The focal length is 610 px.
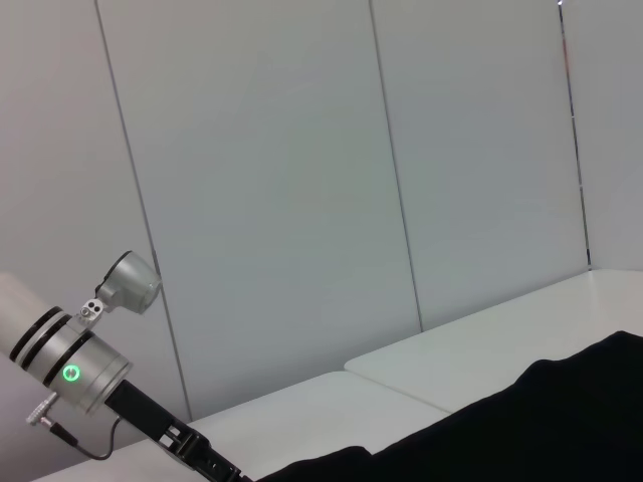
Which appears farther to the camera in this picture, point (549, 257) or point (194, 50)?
point (549, 257)

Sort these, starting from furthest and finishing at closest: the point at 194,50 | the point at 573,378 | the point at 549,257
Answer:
the point at 549,257, the point at 194,50, the point at 573,378

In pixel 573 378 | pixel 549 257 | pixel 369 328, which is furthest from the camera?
pixel 549 257

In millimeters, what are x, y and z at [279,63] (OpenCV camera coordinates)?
(-68, -257, 877)

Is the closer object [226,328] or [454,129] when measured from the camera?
[226,328]

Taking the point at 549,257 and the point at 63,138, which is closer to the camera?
the point at 63,138

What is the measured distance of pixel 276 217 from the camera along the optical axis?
2.937 ft

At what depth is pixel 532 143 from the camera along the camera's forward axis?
108.7 centimetres

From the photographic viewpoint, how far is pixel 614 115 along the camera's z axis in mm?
1056

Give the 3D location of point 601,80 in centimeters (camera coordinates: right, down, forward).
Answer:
(47.2, -27.9, 105.9)

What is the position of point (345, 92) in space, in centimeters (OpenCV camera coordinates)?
(2.7, -22.7, 92.4)

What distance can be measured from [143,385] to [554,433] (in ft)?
1.740

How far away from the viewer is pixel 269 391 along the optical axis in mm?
909

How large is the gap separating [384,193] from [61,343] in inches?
23.13

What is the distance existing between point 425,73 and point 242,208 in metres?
0.372

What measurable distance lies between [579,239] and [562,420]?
632mm

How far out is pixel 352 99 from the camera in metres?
0.930

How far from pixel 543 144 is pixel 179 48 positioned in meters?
0.652

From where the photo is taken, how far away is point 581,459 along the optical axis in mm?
530

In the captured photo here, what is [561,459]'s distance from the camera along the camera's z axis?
535 mm

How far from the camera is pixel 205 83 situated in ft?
2.739

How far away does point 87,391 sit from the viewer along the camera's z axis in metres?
0.492

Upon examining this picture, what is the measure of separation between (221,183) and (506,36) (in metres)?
0.557
